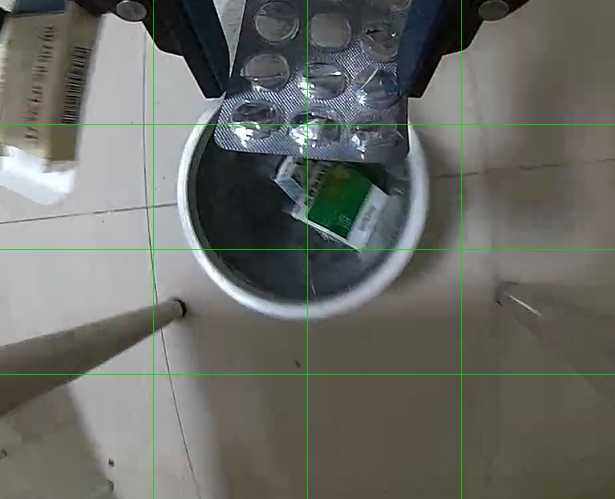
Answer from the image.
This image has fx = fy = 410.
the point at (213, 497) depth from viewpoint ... 565 mm
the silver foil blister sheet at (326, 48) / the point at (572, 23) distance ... 536 mm
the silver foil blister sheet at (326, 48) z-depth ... 125 mm
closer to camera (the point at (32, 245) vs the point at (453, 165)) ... the point at (453, 165)
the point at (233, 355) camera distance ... 544 mm
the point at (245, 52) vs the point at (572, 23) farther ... the point at (572, 23)
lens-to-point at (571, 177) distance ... 448 mm
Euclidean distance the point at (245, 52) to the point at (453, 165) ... 408 mm
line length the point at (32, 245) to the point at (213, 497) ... 512 mm
